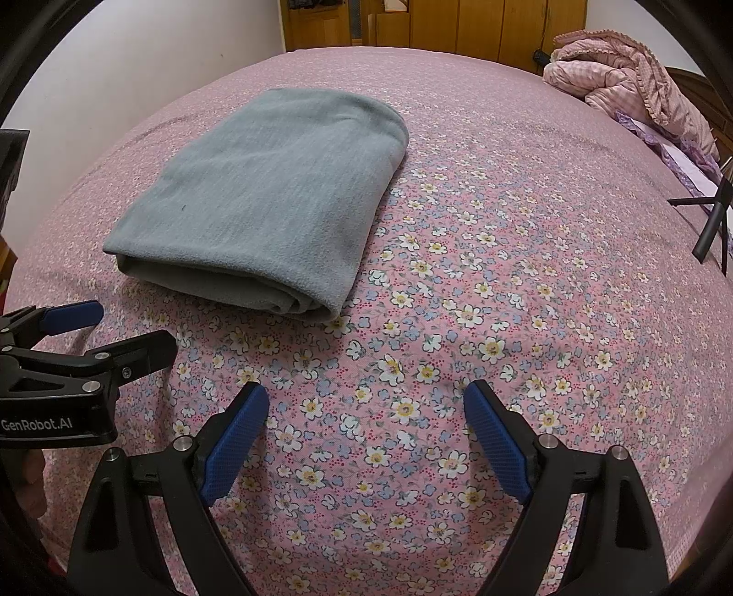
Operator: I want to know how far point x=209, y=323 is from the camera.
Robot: 13.7 cm
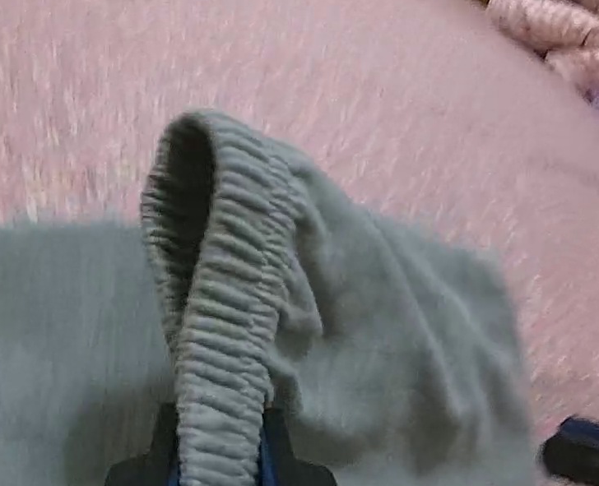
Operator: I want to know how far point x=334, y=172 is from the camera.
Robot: 31.3 cm
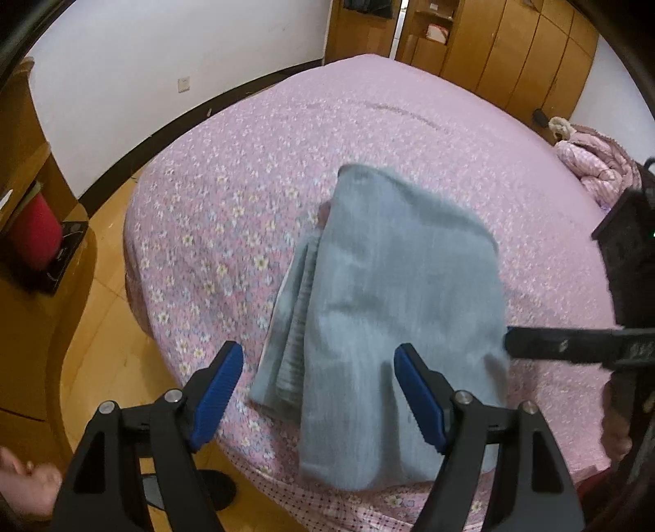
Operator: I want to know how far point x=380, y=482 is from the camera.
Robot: 9.9 cm
